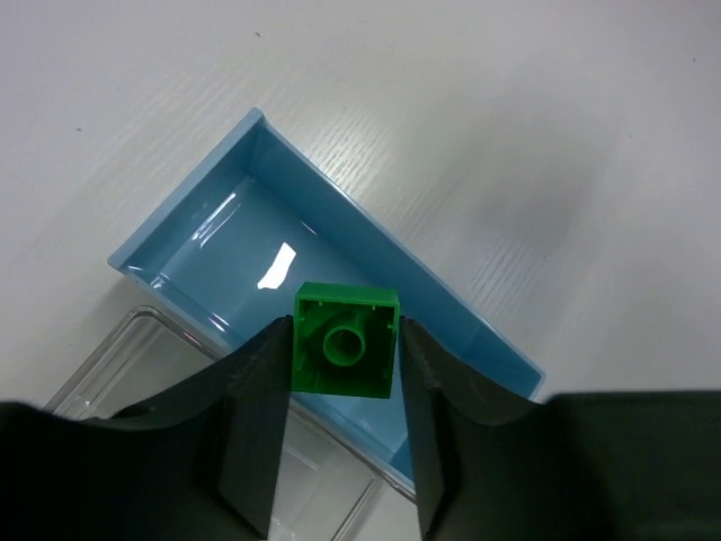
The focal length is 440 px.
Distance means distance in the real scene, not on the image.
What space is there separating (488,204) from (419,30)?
0.113 m

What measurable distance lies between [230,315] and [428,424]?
0.167 meters

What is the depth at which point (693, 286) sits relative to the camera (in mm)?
331

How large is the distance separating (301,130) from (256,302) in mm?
96

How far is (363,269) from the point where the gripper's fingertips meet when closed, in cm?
9.4

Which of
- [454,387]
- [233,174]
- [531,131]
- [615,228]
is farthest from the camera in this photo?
[615,228]

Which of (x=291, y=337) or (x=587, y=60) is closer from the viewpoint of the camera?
(x=291, y=337)

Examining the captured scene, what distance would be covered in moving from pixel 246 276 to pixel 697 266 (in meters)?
0.333

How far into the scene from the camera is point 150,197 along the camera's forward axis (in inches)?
8.40

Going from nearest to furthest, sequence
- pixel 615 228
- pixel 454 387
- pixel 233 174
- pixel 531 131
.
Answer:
pixel 454 387 → pixel 233 174 → pixel 531 131 → pixel 615 228

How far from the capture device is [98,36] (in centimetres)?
20.9

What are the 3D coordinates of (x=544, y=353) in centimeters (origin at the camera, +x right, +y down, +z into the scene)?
(11.6, 5.3, 28.5)

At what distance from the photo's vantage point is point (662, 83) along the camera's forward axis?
328 mm

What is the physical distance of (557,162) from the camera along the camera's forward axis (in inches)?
11.56

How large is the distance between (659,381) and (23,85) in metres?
0.420

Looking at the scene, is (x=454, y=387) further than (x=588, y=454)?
Yes

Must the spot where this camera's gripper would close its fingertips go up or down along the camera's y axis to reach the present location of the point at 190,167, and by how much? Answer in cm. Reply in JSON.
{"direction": "up", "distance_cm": 7.0}

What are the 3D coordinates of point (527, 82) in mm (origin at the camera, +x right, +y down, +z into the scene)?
(107, -124, 288)

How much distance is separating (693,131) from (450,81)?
21.2 cm

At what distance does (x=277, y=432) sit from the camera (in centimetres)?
11.5

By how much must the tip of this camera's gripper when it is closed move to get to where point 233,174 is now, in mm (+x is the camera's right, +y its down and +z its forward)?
(-52, -62, 47)

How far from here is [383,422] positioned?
24.4 cm

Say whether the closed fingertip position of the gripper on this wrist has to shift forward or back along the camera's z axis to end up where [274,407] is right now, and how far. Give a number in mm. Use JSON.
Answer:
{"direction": "back", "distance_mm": 39}

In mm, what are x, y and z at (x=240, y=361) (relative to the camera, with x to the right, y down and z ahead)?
(-29, 21, 103)

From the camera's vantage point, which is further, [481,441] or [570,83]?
[570,83]

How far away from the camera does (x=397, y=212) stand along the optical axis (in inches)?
10.04

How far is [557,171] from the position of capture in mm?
293
